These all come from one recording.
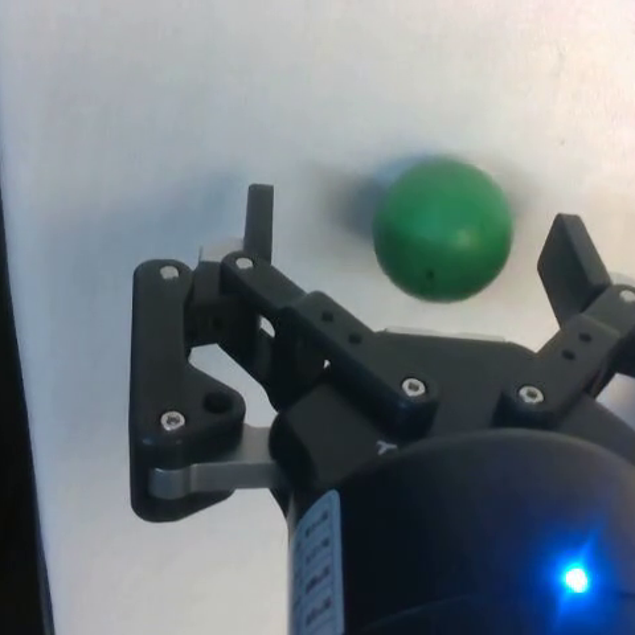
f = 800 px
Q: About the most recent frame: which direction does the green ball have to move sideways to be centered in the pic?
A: Left
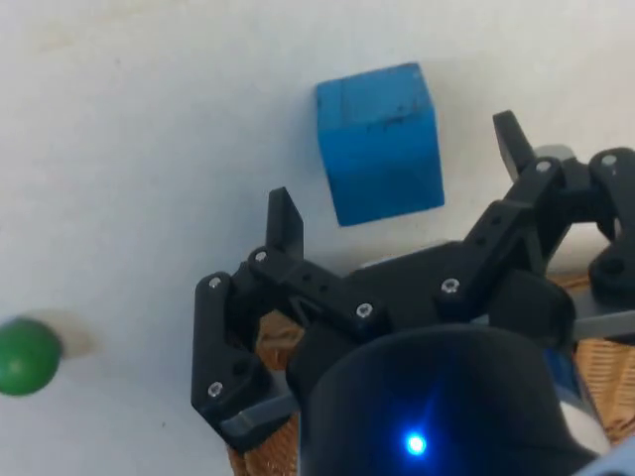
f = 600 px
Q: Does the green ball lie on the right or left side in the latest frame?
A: Left
